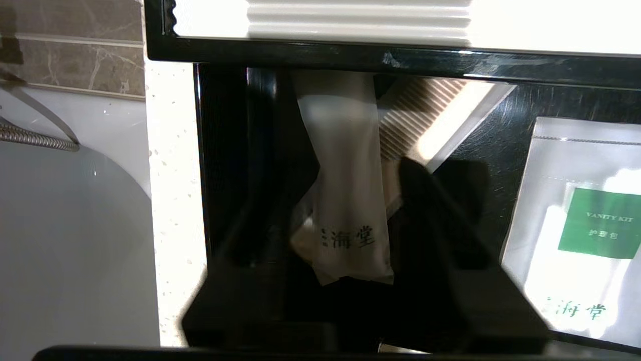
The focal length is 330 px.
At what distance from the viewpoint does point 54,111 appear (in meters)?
0.501

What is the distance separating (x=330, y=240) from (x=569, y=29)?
0.356 ft

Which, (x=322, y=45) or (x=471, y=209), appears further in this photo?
(x=471, y=209)

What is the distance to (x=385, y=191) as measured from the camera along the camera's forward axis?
6.10 inches

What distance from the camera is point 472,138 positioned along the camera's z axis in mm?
139

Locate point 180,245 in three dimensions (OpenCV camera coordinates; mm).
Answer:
(-90, 39, 209)

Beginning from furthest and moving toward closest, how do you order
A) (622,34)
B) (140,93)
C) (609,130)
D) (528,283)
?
1. (140,93)
2. (528,283)
3. (609,130)
4. (622,34)

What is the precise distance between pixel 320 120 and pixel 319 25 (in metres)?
0.045

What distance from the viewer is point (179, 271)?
0.706ft

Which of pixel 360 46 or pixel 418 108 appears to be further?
pixel 418 108

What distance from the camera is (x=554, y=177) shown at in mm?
134

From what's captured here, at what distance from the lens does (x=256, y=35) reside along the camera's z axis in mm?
100

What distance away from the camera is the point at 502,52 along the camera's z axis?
89mm

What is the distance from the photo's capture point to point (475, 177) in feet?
0.474

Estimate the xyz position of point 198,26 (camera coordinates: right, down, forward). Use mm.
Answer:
(-38, -50, 102)

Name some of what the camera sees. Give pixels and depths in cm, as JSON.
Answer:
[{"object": "flat sachet", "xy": [576, 230], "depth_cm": 13.5}, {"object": "long sachet", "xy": [345, 200], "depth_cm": 14.1}]

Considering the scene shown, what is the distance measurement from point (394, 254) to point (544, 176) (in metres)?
0.073

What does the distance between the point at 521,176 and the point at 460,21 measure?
0.081 metres
